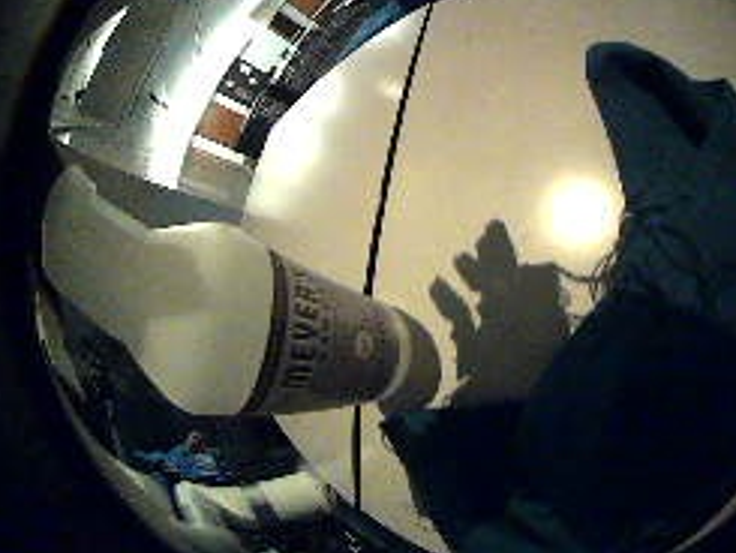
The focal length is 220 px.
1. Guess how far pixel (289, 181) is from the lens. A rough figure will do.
approximately 48 centimetres
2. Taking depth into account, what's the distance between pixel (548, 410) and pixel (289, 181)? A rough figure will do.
approximately 55 centimetres
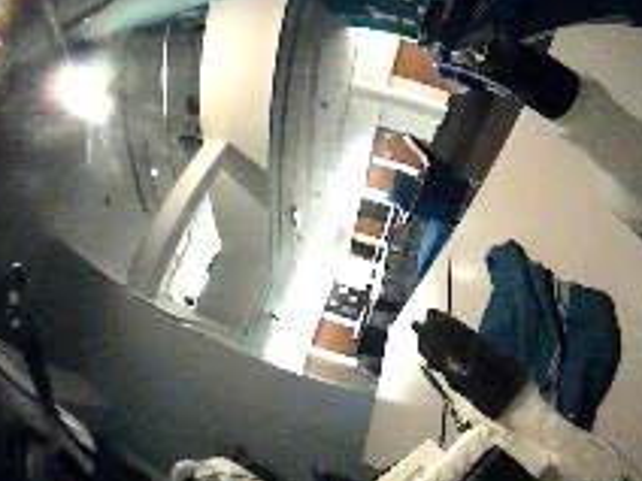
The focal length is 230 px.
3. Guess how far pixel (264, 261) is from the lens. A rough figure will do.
approximately 398 centimetres
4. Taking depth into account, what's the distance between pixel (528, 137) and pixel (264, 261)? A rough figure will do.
approximately 392 centimetres
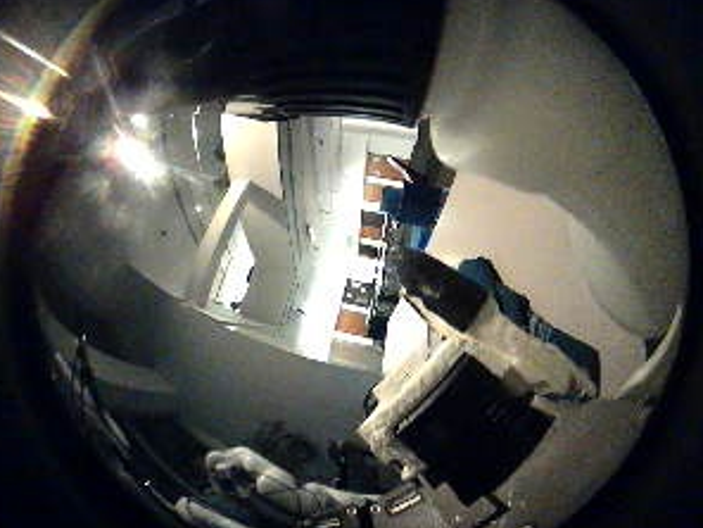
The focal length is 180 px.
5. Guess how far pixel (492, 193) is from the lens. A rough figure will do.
approximately 29 centimetres
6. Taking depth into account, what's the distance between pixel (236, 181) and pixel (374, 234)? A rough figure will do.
approximately 424 centimetres
